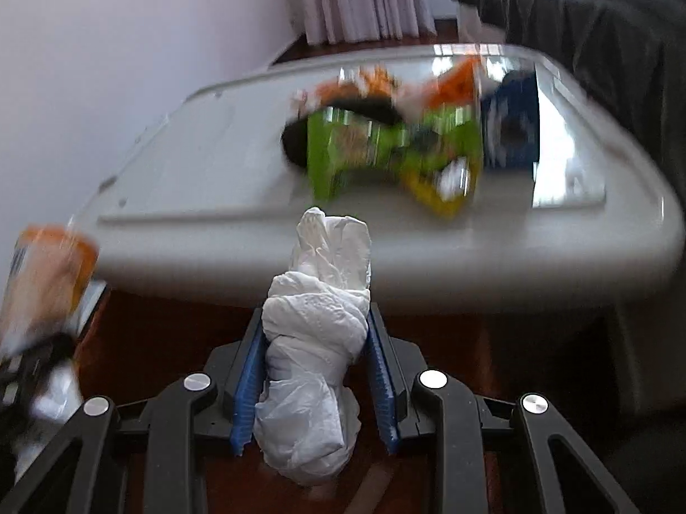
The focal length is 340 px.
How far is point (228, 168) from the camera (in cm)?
34.5
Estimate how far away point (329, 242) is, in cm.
11.5
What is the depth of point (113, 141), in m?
0.706
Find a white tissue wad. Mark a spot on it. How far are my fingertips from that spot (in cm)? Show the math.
Where the fingertips would meet: pixel (319, 328), depth ≈ 12.9 cm
White tissue wad: pixel (318, 304), depth ≈ 10.0 cm
Forward = object depth - fingertip depth = 10.0 - 12.9 = -2.9 cm
Right of the fingertips ≈ -0.1 cm
Down from the fingertips ≈ -1.6 cm
Distance = √(forward² + right² + down²) = √((-2.9)² + (-0.1)² + (-1.6)²) = 3.3 cm
